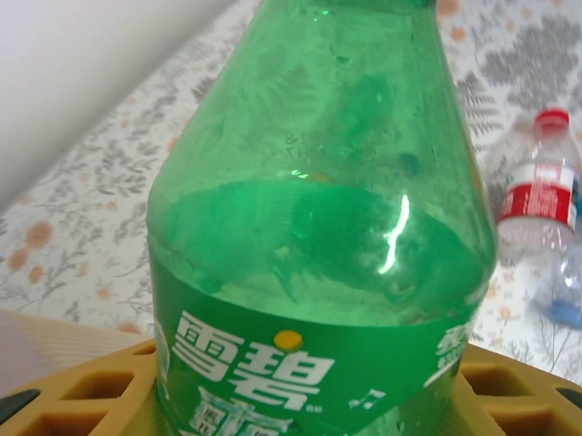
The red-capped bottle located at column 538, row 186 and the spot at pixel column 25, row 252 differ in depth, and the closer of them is the red-capped bottle located at column 538, row 186.
